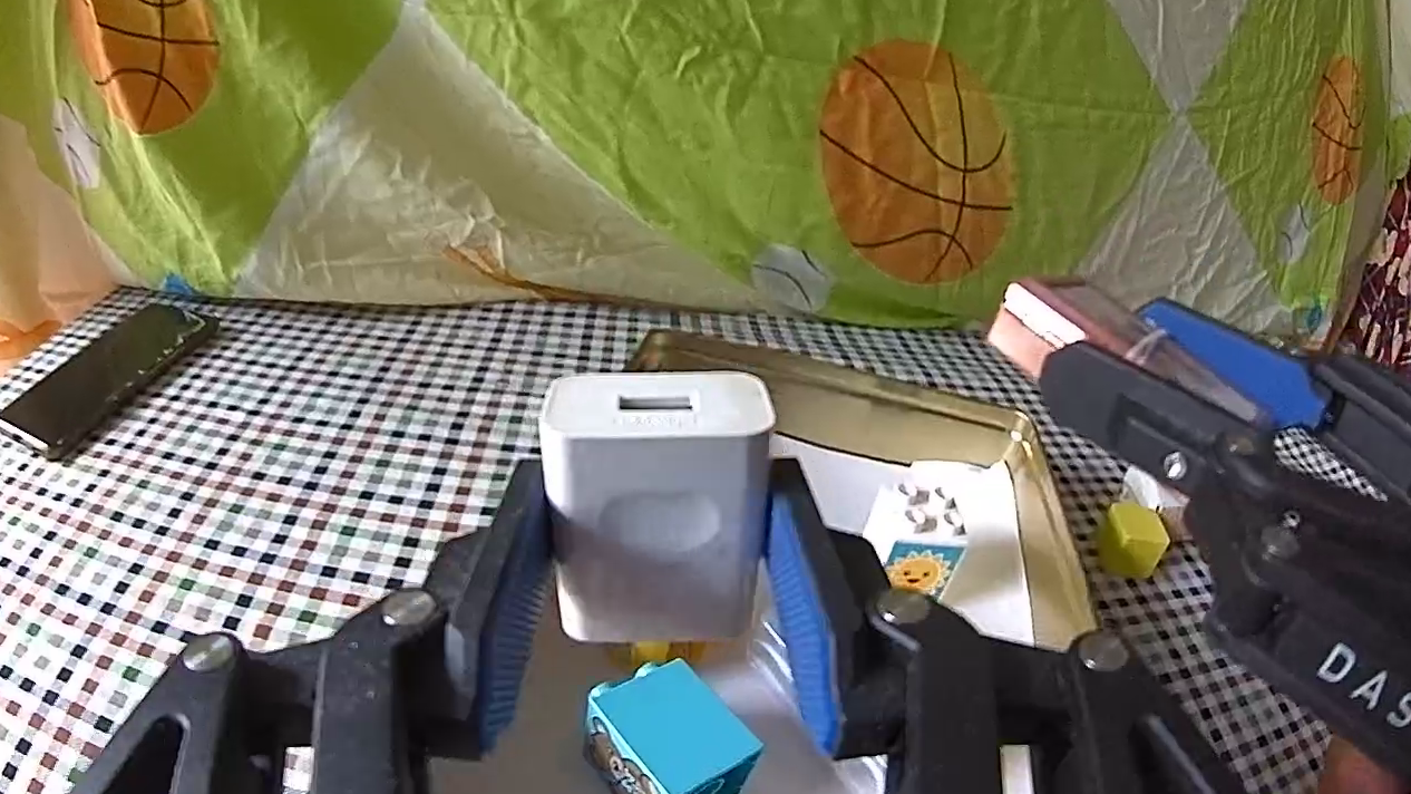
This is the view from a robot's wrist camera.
In image terms, which way, right or left, should the gripper shift to go from the white block at pixel [925, 534] over to the dark phone?
left

If the white block at pixel [925, 534] were pushed directly away from the small yellow cube at pixel [1137, 538], would it move to the right or left in the image?
left

Sweeping across the image from its left edge, which of the dark phone or the small yellow cube at pixel [1137, 538] would the gripper draw level with first?
the dark phone

At a constant speed, which of the white charger or the white block at pixel [925, 534] would the camera reach later if heading straight for it?
the white block

For the blue block at pixel [669, 758] and the white block at pixel [925, 534] to be equally far from the camera by moving only the white block at pixel [925, 534], should the white block at pixel [925, 534] go toward the camera or away from the camera?
toward the camera

